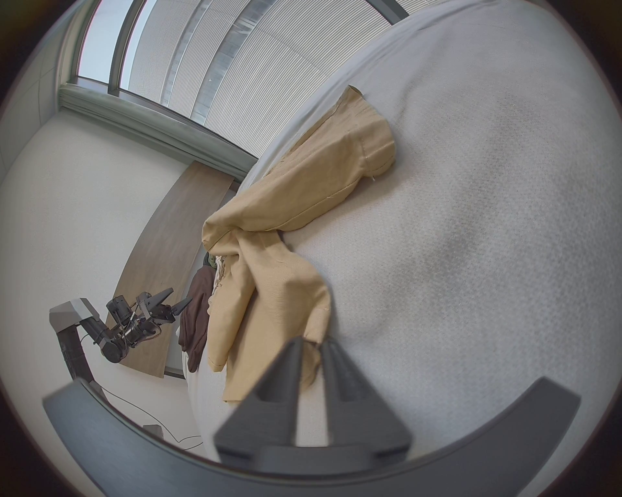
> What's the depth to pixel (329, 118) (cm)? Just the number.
23
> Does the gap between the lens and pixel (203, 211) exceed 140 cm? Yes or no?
No
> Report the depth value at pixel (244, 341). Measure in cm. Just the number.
17
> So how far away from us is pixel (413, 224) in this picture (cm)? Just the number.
8
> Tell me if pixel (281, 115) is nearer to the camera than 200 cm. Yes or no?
Yes
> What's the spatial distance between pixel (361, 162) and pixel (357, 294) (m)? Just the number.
0.08
